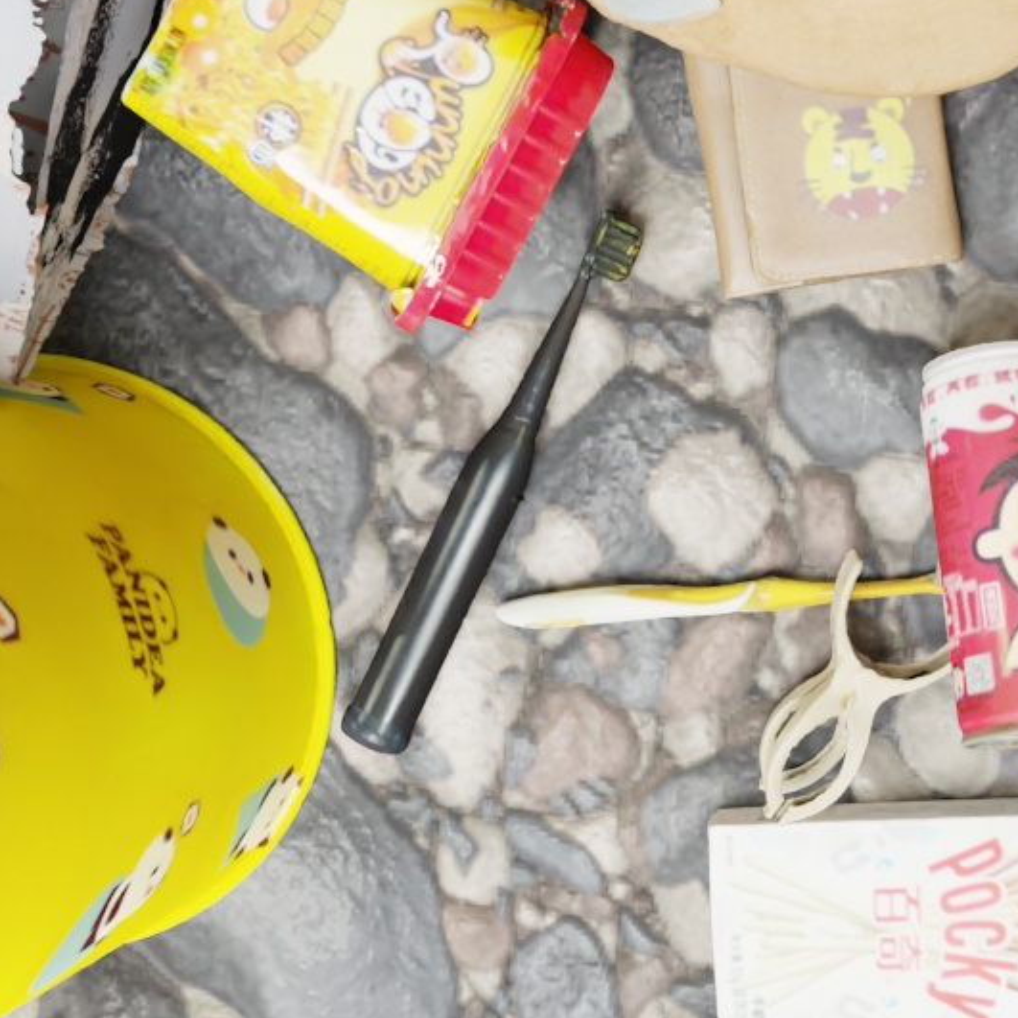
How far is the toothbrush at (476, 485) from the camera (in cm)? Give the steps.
Edges: (616, 211), (366, 749)
Actual span across the view ≈ 21.5 cm
Apparent span = √((616 − 366)² + (749 − 211)²) = 593 px
Focal length ≈ 1760 px
Distance = focal length × actual span ÷ apparent span = 1760 × 21.5 ÷ 593 = 63.8 cm
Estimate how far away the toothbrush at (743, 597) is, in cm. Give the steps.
Edges: (494, 614), (938, 578)
Actual span across the view ≈ 16.2 cm
Apparent span = √((938 − 494)² + (614 − 578)²) = 445 px
Distance = focal length × actual span ÷ apparent span = 1760 × 16.2 ÷ 445 = 64.1 cm
